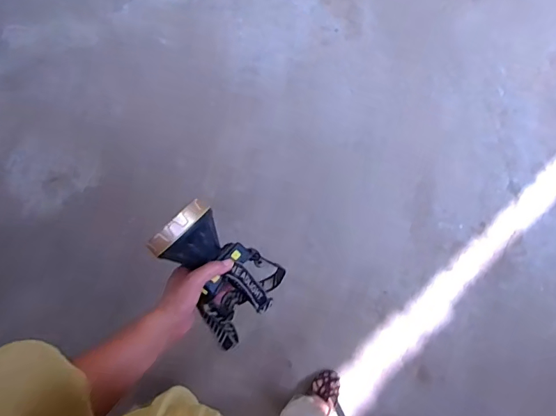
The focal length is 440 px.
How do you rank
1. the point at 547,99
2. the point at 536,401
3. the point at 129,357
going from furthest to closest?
the point at 547,99
the point at 536,401
the point at 129,357

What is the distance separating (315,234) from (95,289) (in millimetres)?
752

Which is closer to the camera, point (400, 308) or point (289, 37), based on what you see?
point (400, 308)

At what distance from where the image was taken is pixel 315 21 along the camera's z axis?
1837 mm

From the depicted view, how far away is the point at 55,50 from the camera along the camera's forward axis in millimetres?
1834

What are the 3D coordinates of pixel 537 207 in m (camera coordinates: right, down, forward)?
(0.921, -0.001, 1.569)

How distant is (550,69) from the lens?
1734 mm

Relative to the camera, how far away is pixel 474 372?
135.5 cm

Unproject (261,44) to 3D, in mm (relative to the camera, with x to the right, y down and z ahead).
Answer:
(-66, -665, 1786)

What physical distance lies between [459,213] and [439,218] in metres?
0.077

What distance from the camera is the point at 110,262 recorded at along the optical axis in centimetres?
148.5

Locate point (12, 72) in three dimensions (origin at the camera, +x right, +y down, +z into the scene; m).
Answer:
(-1.100, -0.564, 1.820)

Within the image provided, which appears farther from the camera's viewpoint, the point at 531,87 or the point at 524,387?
the point at 531,87

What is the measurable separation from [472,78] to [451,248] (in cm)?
69.9

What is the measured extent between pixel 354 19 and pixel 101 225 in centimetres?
129.2

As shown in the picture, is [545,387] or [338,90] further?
[338,90]

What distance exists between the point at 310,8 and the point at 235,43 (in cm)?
37.1

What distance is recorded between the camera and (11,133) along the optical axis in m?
1.647

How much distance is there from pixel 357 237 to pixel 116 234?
0.814m

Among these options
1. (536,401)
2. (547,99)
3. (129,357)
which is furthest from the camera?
(547,99)

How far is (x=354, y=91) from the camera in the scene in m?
1.701

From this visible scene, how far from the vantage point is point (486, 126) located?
1655 mm

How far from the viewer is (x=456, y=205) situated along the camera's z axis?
154.9 cm
